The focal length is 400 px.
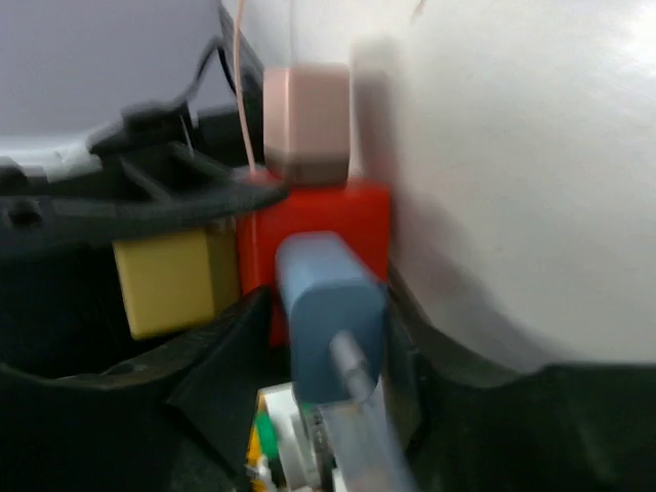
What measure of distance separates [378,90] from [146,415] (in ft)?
0.452

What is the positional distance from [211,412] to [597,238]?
86 millimetres

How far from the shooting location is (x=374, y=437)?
33.1cm

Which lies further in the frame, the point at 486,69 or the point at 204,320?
the point at 204,320

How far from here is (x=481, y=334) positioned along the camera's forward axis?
13.1 centimetres

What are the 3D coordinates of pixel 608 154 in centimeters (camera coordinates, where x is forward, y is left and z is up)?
(7.2, -4.9, 1.6)

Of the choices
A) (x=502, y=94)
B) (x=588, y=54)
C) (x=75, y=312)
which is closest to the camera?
(x=588, y=54)

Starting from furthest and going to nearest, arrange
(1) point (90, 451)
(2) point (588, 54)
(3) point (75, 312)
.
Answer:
(3) point (75, 312), (2) point (588, 54), (1) point (90, 451)

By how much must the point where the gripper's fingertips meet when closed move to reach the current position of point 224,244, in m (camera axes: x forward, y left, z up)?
(0.002, 0.036, 0.018)

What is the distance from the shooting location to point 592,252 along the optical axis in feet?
0.264

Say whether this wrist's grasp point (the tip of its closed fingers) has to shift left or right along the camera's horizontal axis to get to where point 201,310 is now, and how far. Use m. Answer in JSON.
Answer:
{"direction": "left", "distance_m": 0.044}

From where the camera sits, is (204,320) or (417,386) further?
(204,320)

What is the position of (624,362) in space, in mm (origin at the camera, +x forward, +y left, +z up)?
(80, -58, -24)

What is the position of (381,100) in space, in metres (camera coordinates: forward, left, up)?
(0.156, -0.018, 0.056)

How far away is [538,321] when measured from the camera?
3.99 inches

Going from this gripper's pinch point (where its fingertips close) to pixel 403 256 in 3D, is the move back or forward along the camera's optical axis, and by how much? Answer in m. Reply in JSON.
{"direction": "forward", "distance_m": 0.027}

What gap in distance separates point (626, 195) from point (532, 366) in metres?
0.057

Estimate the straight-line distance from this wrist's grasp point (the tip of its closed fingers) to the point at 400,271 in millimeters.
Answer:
50

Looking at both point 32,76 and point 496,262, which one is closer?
point 496,262

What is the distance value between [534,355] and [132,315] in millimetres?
127

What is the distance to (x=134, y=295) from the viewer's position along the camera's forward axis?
13.6 centimetres

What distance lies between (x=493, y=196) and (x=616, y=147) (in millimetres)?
37

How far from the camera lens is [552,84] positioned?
7.9 cm

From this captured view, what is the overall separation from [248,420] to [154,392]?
6.7cm

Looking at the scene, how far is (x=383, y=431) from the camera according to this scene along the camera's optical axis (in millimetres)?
291

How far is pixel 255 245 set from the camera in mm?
142

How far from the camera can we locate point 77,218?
0.134 metres
